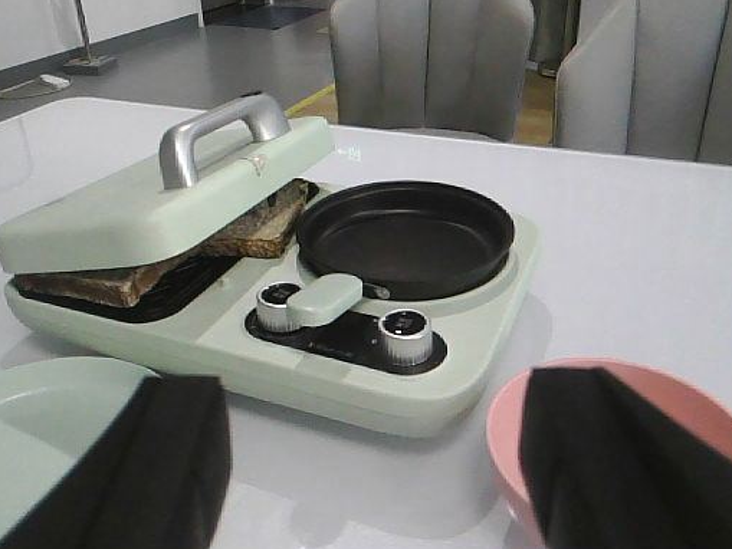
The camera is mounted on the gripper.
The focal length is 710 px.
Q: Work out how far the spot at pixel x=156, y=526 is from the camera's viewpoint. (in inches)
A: I'd say 3.0 inches.
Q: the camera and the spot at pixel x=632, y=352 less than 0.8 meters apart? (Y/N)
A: Y
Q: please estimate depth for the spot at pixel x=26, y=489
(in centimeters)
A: Its depth is about 42.1 centimeters.
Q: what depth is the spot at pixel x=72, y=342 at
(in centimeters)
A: The depth is 50.6 centimeters.
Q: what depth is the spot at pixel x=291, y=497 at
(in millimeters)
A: 416 millimeters.
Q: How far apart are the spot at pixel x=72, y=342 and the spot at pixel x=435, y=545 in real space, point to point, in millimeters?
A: 288 millimeters
